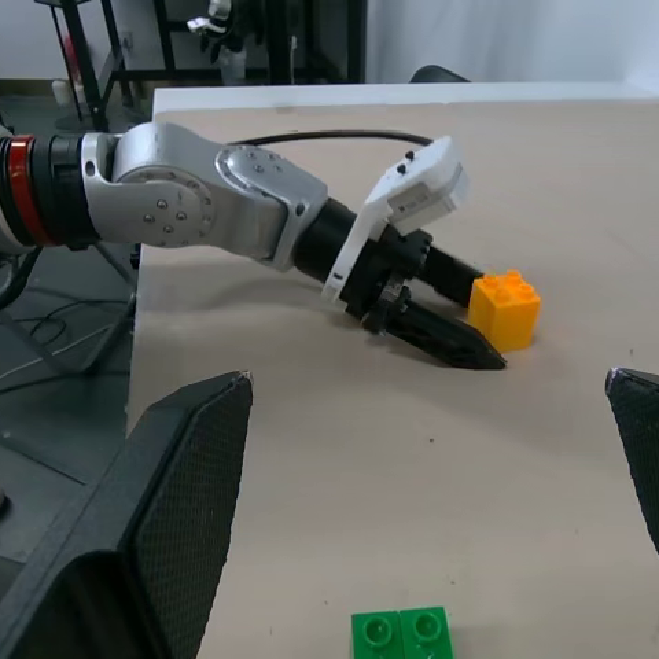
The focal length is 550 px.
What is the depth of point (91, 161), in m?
0.279
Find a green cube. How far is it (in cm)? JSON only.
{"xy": [408, 634], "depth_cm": 17.3}
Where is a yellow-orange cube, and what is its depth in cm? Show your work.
Location: (504, 308)
Edge pixels: (495, 347), (511, 271)
Apparent span = sqrt((511 - 495)^2 + (347 - 271)^2) = 78 px
Real span ≈ 4.9 cm
Depth = focal length * real span / apparent span = 550 * 4.9 / 78 = 34.6 cm
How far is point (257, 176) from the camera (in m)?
0.303
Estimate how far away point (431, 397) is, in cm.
29.5
